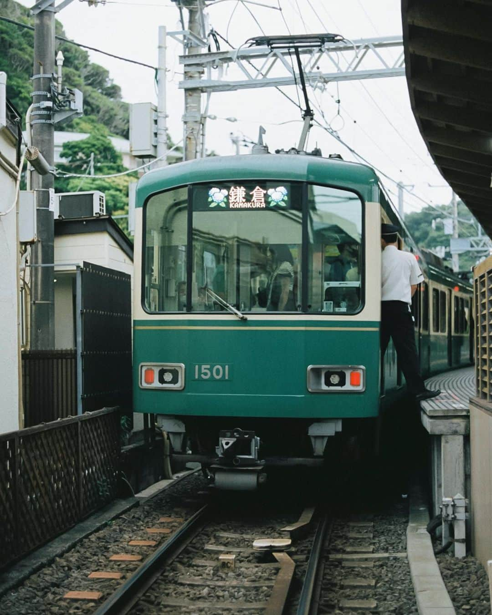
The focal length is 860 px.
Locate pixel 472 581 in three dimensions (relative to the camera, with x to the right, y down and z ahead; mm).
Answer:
(1458, 1767, 5555)

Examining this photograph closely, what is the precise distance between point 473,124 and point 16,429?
492cm

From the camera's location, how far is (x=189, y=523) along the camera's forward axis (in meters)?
7.19

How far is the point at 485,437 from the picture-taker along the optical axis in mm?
5715

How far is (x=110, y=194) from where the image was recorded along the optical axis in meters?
39.2

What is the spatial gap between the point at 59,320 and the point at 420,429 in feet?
18.1

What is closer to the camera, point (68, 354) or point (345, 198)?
point (345, 198)

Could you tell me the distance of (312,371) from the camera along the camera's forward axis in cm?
721

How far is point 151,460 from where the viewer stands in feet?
31.7

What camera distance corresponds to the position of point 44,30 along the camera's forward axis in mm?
10734

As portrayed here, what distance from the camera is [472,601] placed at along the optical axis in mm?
5078

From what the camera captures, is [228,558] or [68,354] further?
[68,354]

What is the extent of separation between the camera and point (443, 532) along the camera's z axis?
6371 millimetres

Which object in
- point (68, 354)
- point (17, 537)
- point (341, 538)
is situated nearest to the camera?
point (17, 537)

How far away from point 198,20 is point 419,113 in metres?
8.60

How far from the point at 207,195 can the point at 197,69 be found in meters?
7.88

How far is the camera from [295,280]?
7.26 metres

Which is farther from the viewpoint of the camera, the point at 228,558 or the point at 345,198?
the point at 345,198

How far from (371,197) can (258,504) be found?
10.6 ft

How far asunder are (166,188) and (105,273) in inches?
65.0

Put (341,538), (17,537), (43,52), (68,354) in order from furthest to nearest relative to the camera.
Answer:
(43,52) > (68,354) > (341,538) > (17,537)

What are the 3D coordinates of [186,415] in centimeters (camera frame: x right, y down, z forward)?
(-51, 93, 742)

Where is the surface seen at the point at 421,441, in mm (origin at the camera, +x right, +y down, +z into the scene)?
(2604, 1989, 12773)
